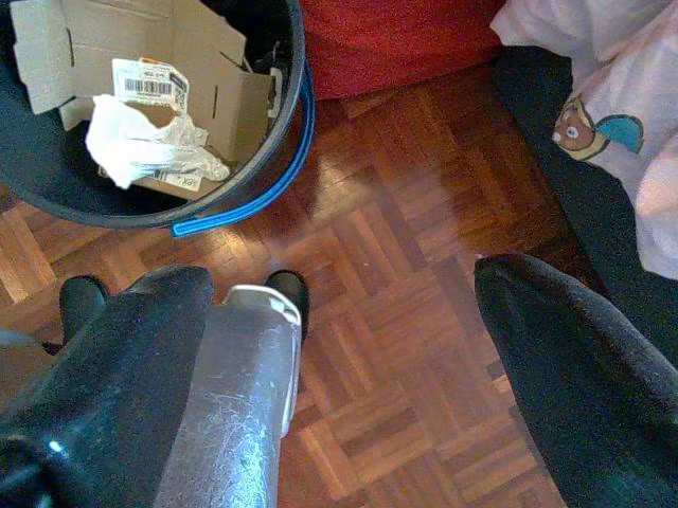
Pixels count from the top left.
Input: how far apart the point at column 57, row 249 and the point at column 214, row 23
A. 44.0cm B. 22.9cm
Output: A. 44.0cm
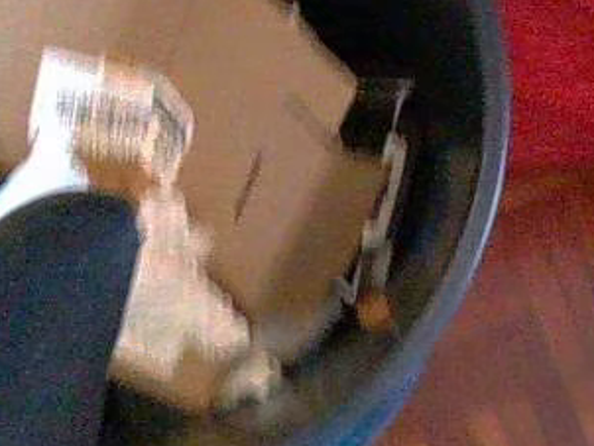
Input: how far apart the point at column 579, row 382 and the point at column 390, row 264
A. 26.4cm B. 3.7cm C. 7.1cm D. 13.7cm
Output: A. 26.4cm
